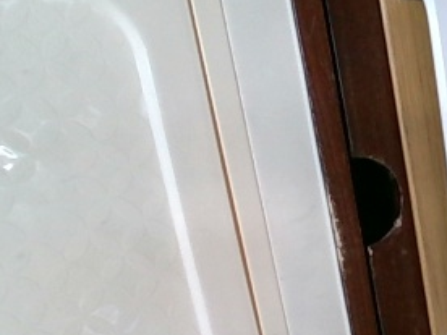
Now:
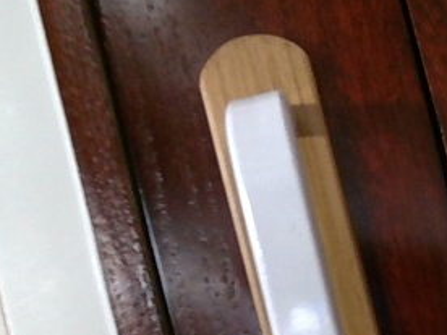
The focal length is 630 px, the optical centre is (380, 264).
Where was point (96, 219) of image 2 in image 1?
[301, 34]
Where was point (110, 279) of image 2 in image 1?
[308, 73]
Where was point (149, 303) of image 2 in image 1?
[332, 91]
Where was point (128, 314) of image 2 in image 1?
[319, 96]
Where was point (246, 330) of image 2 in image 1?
[388, 115]
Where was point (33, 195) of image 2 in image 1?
[260, 12]
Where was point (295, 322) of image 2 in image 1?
out of view
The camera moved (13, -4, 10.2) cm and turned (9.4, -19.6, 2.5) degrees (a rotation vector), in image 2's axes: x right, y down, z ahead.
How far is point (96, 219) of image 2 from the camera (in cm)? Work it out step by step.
In image 1: (301, 34)
Lens distortion: small
Corrected for the turn = (301, 34) rotated by (-9.4, 19.6, -2.5) degrees = (511, 143)
Disparity in x = 511 - 96 = 415 px
Pixels from centre = 511 - 380 = 131 px
Depth = (focal length * move right - pixels from centre * move ahead) / disparity = (630 * 13 - 131 * 10.2) / 415 = (8190 - 1336.2) / 415 = 6853.8 / 415 = 16.5 cm
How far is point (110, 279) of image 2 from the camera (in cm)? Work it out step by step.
In image 1: (308, 73)
Lens distortion: small
Corrected for the turn = (308, 73) rotated by (-9.4, 19.6, -2.5) degrees = (520, 178)
Disparity in x = 520 - 110 = 410 px
Pixels from centre = 520 - 380 = 140 px
Depth = (focal length * move right - pixels from centre * move ahead) / disparity = (630 * 13 - 140 * 10.2) / 410 = (8190 - 1428) / 410 = 6762 / 410 = 16.5 cm
